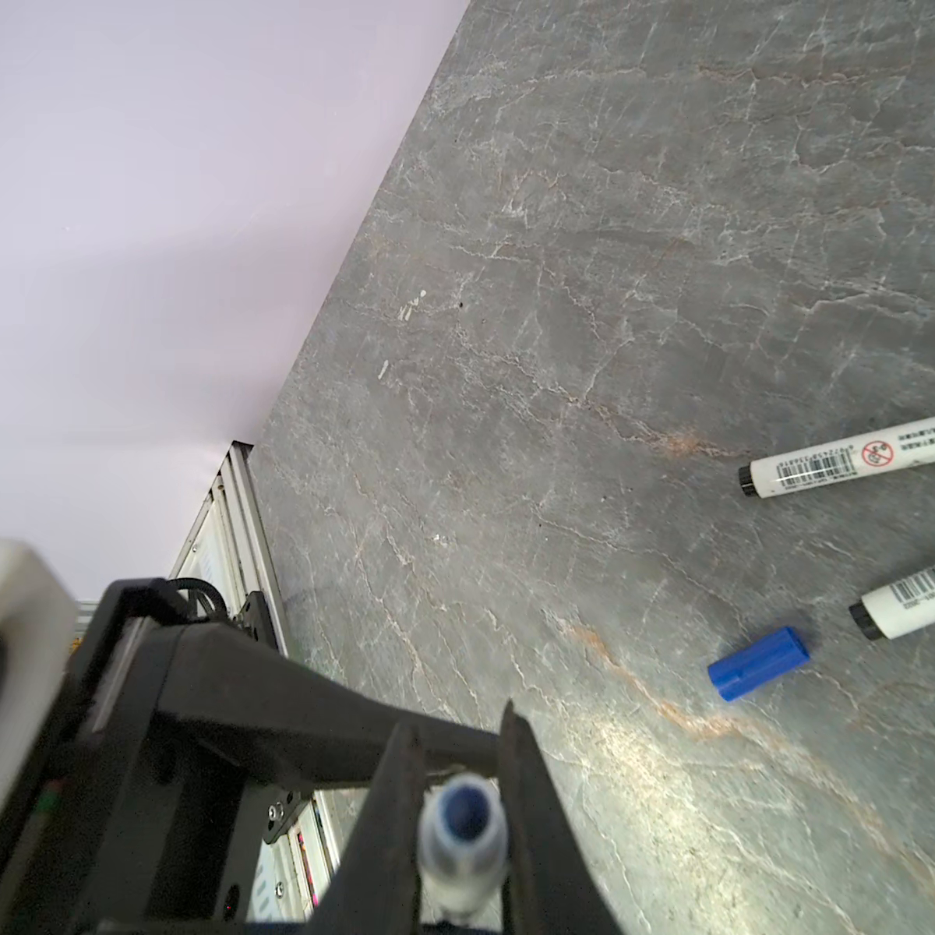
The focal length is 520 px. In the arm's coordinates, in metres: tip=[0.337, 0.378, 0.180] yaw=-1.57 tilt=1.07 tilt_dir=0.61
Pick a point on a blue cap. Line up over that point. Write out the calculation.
Blue cap: pixel (778, 650)
Where the gripper would land: (752, 693)
Gap right in the image ~ 0.012 m
Gap up in the image ~ 0.014 m
Image right, in the arm's axes = (cos(yaw), sin(yaw)) = (cos(-1.57), sin(-1.57)) = (0.001, -1.000)
Image up, in the arm's axes = (-sin(yaw), cos(yaw)) = (1.000, 0.001)
Move = gap right * image right + gap up * image up = 0.012 * (0.001, -1.000) + 0.014 * (1.000, 0.001) = (0.014, -0.012) m
Target = tip + move = (0.337, 0.378) + (0.014, -0.012) = (0.351, 0.366) m
Distance to move = sqrt(0.014**2 + (-0.012)**2) = 0.018 m
Already lined up (within 0.02 m)? 0.018 < 0.02, so yes
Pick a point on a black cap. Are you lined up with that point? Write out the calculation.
Black cap: pixel (856, 608)
Where the gripper would land: (752, 693)
Gap right in the image ~ 0.038 m
Gap up in the image ~ 0.027 m
Image right, in the arm's axes = (cos(yaw), sin(yaw)) = (cos(-1.57), sin(-1.57)) = (0.001, -1.000)
Image up, in the arm's axes = (-sin(yaw), cos(yaw)) = (1.000, 0.001)
Move = gap right * image right + gap up * image up = 0.038 * (0.001, -1.000) + 0.027 * (1.000, 0.001) = (0.027, -0.038) m
Target = tip + move = (0.337, 0.378) + (0.027, -0.038) = (0.364, 0.340) m
Distance to move = sqrt(0.027**2 + (-0.038)**2) = 0.047 m
Lined up (within 0.02 m)? 0.047 >= 0.02, so no
